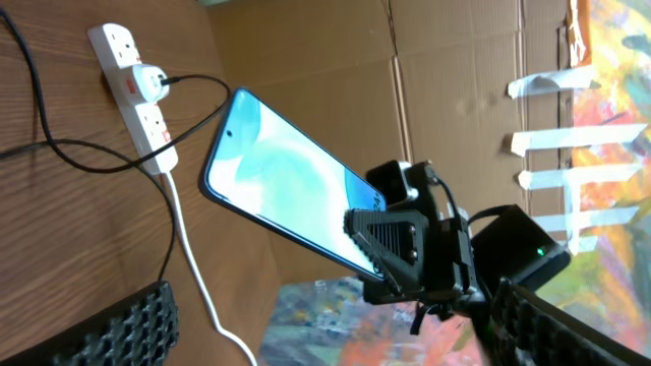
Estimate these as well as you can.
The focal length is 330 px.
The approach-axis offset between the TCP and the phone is 115 millimeters.
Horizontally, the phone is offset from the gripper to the left.
